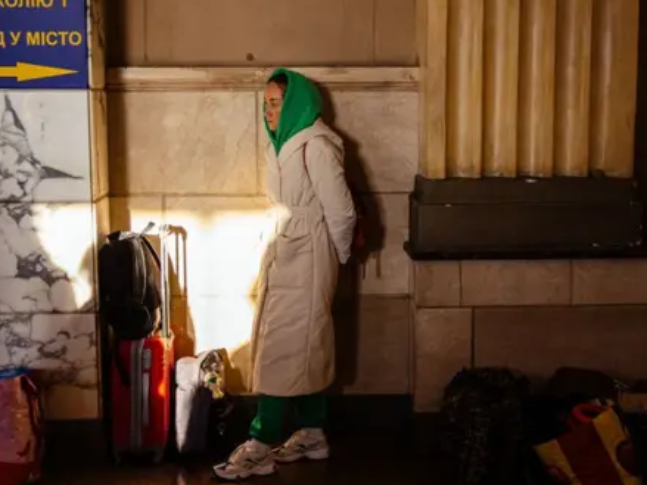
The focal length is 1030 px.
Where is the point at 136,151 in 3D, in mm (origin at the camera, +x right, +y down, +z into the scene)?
(-934, -456, 5155)

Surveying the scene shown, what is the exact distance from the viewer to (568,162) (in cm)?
487

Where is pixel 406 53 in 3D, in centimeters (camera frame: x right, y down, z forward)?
(41, -95, 517)

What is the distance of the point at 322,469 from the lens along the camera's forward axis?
4820mm

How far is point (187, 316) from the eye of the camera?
17.2 feet

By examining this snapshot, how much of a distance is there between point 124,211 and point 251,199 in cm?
64

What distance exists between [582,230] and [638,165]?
28.7 inches

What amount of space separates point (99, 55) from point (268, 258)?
125cm

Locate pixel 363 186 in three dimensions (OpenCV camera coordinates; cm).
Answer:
(20, -28, 518)

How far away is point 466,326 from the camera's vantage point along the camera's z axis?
4829 mm

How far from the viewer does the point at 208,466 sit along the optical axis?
4.85m

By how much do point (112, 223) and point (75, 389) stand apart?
2.81 ft

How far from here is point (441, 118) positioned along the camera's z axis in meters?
4.84

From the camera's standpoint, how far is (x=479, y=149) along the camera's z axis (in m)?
4.85

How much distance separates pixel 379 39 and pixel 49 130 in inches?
66.0

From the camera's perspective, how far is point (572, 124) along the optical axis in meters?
4.84

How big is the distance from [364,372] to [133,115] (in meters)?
1.74

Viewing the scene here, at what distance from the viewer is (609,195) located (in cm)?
483
